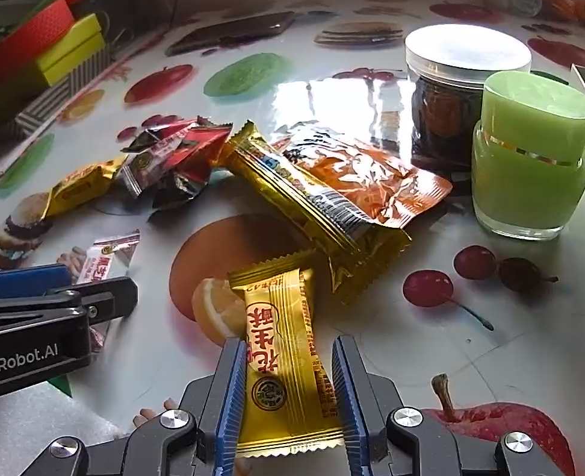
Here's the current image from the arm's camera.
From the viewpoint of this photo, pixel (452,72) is fifteen centimetres away.
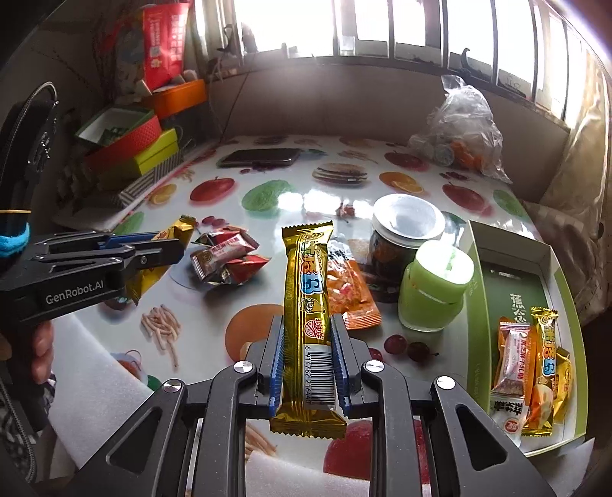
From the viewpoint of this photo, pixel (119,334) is nineteen centimetres away.
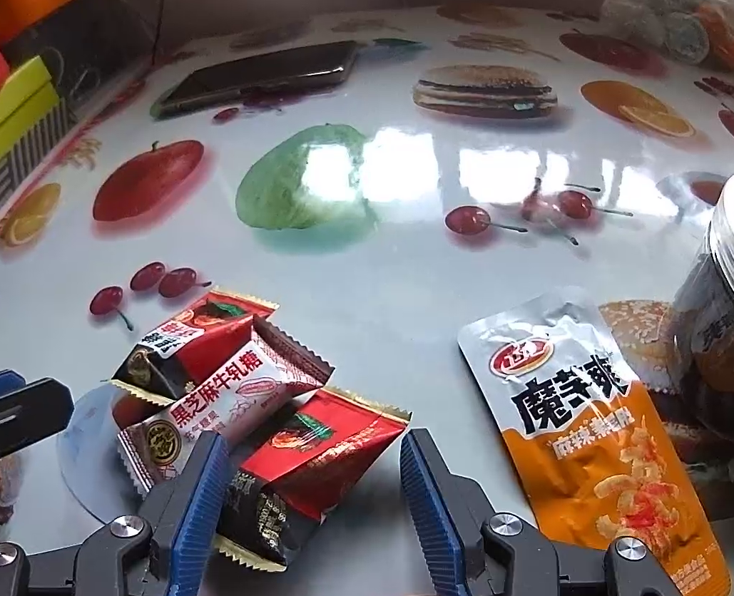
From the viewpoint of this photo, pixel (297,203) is twenty-one centimetres away.
